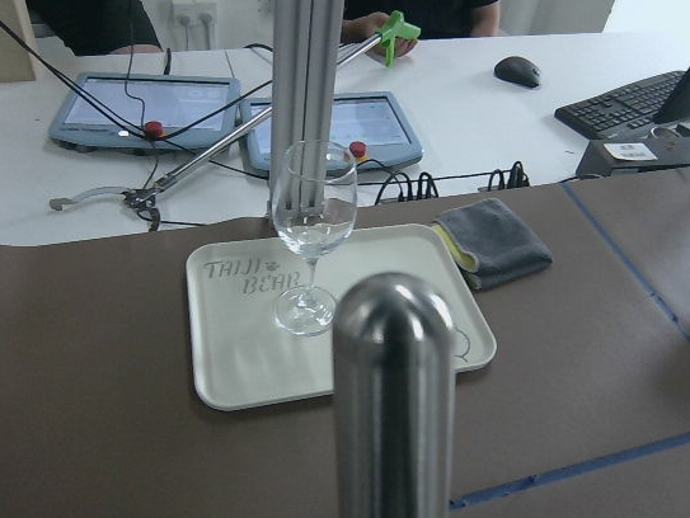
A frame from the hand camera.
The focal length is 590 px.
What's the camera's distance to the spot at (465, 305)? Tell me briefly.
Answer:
About 66.3 cm.
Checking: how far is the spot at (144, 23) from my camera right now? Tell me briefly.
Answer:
It's about 140.3 cm away.
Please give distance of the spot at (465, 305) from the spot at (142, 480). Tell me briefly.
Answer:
~37.4 cm
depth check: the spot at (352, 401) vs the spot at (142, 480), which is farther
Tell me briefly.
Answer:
My answer is the spot at (142, 480).
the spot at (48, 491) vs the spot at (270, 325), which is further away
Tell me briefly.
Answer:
The spot at (270, 325) sits farther back.
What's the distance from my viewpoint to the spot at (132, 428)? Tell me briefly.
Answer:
52.4 cm, roughly.
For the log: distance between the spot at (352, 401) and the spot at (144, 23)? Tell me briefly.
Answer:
It comes to 149.6 cm.
